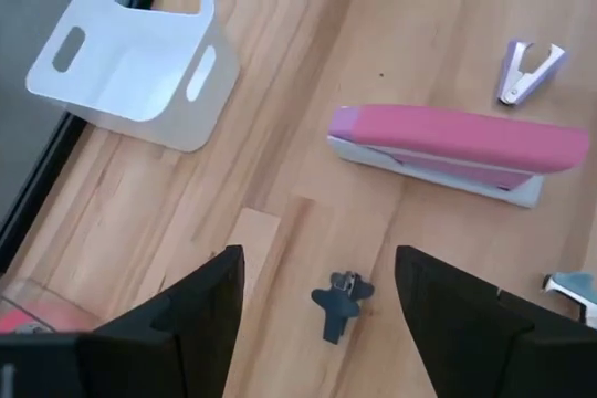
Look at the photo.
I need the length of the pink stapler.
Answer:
167 mm.
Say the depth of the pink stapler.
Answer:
235 mm.
